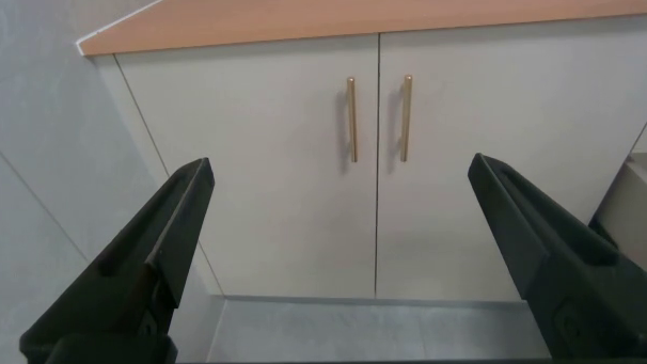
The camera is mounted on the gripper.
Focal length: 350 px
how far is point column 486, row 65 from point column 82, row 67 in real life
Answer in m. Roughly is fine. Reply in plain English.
Between point column 82, row 67 and point column 486, row 65, the distance is 0.60 meters.

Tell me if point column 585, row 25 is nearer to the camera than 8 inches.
No

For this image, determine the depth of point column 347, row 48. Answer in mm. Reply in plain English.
The estimated depth of point column 347, row 48 from the camera is 491 millimeters.

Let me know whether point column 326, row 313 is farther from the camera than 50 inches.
No

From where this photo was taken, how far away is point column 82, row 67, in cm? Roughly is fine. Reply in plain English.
The z-distance from the camera to point column 82, row 67 is 51 centimeters.

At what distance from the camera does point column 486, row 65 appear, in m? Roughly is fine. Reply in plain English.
Looking through the camera, point column 486, row 65 is about 0.50 meters away.

